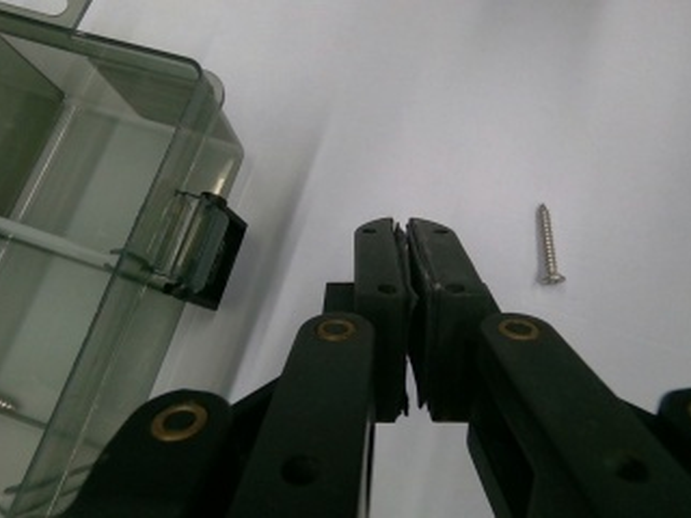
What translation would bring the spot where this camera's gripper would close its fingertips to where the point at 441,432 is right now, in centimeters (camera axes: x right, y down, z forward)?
(1.1, 4.6, 1.7)

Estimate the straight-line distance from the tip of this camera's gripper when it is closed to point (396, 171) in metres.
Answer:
0.046

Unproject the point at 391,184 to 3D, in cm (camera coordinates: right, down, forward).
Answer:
(1.5, -2.3, 14.5)

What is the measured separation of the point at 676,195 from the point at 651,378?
0.187 ft

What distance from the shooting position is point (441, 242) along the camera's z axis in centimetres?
9.5

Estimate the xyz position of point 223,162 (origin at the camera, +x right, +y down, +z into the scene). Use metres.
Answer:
(-0.035, -0.028, 0.137)

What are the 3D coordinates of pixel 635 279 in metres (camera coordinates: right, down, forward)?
(0.086, 0.006, 0.133)

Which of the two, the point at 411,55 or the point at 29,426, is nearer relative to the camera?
the point at 29,426

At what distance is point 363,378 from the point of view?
62mm

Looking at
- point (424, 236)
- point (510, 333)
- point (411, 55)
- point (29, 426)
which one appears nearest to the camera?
point (510, 333)

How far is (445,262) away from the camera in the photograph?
88 mm

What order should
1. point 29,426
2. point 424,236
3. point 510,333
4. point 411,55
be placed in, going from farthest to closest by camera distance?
point 411,55
point 29,426
point 424,236
point 510,333

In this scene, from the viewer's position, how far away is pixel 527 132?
0.480ft

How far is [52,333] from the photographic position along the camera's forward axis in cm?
14.1

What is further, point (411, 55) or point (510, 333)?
point (411, 55)

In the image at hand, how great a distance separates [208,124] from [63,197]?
67mm

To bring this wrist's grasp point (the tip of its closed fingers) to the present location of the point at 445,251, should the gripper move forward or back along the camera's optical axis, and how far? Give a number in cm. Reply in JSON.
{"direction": "back", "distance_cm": 1.9}

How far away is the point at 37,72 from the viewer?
14.1cm

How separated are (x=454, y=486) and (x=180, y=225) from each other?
0.097 m

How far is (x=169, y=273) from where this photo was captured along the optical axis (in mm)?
109

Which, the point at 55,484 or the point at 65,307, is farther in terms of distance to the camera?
the point at 65,307

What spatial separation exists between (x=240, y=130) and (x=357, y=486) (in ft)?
0.424

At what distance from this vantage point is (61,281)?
5.69 inches

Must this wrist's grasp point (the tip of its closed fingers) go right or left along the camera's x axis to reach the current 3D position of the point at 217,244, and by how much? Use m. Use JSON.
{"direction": "left", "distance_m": 0.048}

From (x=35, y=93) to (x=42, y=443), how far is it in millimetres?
105

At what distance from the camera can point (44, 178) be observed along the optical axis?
15.2cm

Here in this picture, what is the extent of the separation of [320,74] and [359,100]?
0.053 feet
